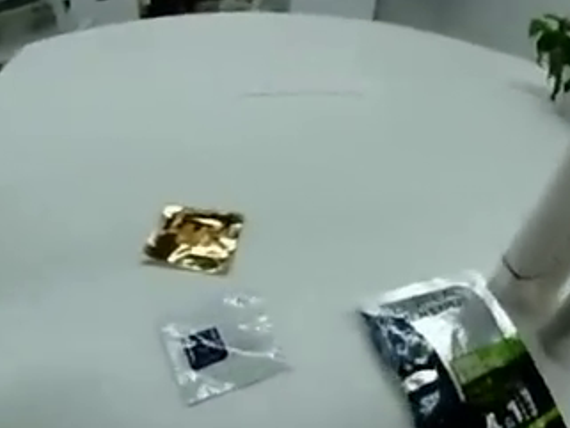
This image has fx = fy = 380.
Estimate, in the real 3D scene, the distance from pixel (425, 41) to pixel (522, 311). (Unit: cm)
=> roughly 94.1 centimetres
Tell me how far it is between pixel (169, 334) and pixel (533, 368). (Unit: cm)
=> Straight line: 25.4 centimetres.
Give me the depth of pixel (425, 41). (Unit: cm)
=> Approximately 96.2 centimetres.
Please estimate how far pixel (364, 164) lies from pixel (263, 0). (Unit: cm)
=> Around 163.2 centimetres, point to point.
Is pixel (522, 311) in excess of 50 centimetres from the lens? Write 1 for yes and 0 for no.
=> 0
